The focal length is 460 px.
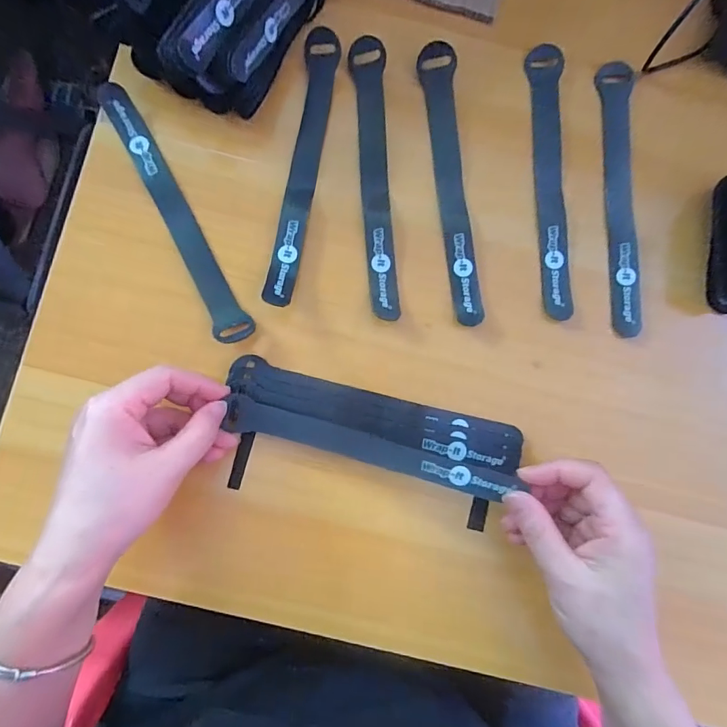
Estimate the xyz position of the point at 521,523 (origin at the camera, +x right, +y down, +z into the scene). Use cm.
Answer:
(9.3, 9.4, 27.1)

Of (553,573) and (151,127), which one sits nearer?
(553,573)

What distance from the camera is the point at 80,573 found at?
0.227 m

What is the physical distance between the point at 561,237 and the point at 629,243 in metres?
0.051

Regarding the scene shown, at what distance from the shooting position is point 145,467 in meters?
0.246

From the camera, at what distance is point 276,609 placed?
304 millimetres

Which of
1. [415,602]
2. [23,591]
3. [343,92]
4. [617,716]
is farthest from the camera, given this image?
[343,92]

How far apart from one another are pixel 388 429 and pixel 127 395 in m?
0.157

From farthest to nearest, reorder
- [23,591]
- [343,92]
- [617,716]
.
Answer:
[343,92] > [617,716] > [23,591]

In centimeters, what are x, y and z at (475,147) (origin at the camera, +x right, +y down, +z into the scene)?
(8.3, -16.1, 34.4)

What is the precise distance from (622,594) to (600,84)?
0.364 meters

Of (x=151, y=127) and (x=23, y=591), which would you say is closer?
(x=23, y=591)

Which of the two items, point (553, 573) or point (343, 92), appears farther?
point (343, 92)

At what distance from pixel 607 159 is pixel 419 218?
155mm

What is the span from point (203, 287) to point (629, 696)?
1.133 ft

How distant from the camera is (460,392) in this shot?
31.4 cm

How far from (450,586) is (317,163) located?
0.308 metres

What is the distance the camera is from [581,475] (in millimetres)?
264

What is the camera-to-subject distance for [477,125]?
0.346 meters

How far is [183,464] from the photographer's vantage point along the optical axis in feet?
0.850

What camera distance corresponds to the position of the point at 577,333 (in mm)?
331

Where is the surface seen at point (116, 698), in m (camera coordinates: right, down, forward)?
(-0.192, 0.260, 0.358)

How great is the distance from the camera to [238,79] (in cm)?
29.7
